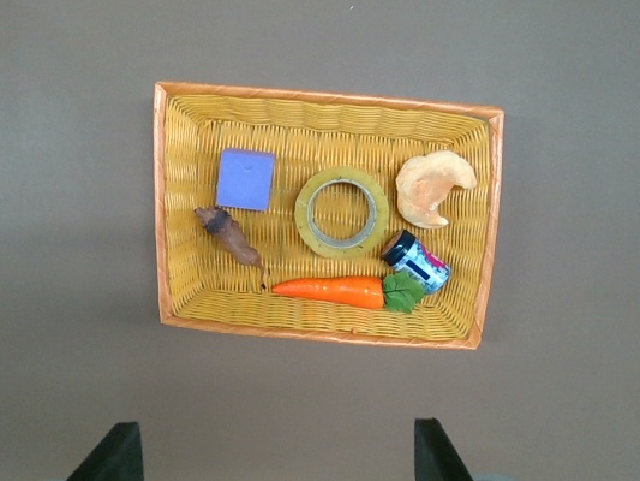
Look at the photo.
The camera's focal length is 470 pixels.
(1) Could you figure out which of the point at 344,402 and the point at 132,449 is farther away? Reply in plain English.
Solution: The point at 344,402 is the farther one.
(2) Can you tell how far the point at 441,350 is from the camera? Give it in centimetres. Reply in plain English.
Solution: The point at 441,350 sits about 62.5 centimetres away.
(3) Tell me the distance from the viewpoint to the point at 306,51. Give it in centimetres. Reply in plain English.
Solution: Maybe 57.6 centimetres.
(4) Compute the depth of the point at 437,146 in camera coordinates. Give it in centimetres. Reply in plain English.
Solution: I'd estimate 58.4 centimetres.
(5) What distance is the point at 54,280 from the camera at? Give it in centimetres. Reply in plain English.
Solution: Roughly 61.0 centimetres.
(6) I need the actual distance from the point at 437,146 to the point at 344,402, not the on-screen one. Give it in centimetres. Reply in plain English.
Solution: They're about 36.0 centimetres apart.
(7) I'd like the distance from the camera to the point at 60,64. Give it in centimetres. Reply in plain English.
Solution: Around 57.7 centimetres.
